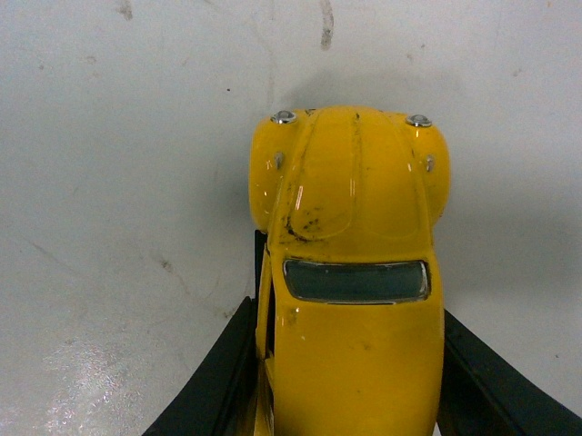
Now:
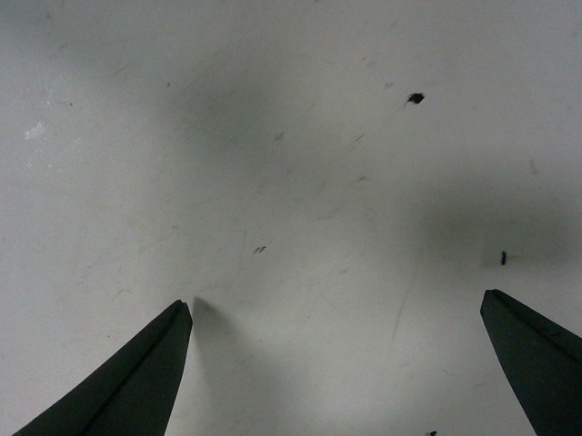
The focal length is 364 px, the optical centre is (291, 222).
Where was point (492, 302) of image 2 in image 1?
on the gripper
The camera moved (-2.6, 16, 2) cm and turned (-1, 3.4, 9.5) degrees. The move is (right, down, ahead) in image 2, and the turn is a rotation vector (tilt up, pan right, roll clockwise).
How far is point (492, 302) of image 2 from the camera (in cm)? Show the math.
Match in image 1: it moves with the camera, so can't triangulate
Depth: about 9.5 cm
